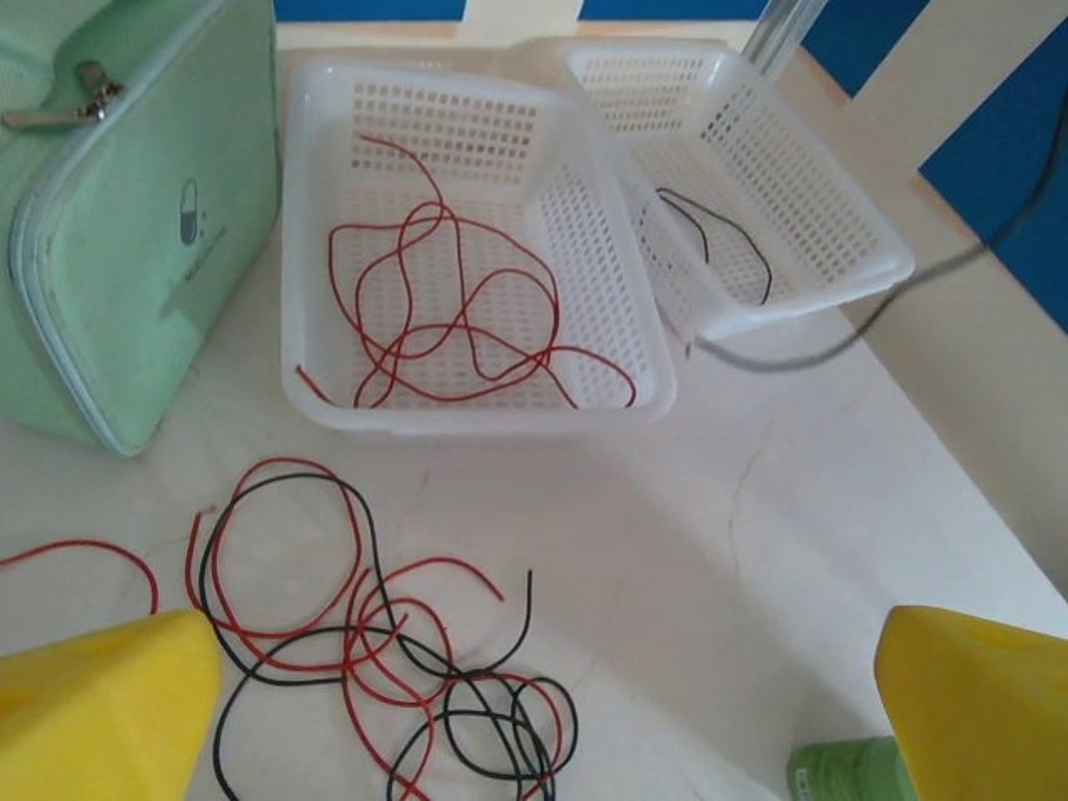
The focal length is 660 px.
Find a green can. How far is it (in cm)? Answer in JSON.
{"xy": [855, 768], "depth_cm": 39.8}
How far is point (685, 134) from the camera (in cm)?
79.4
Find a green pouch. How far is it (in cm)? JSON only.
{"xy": [139, 171], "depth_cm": 32.2}
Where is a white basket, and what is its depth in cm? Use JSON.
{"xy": [509, 149], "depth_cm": 62.8}
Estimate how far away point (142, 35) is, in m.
0.316
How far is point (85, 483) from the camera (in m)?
0.421
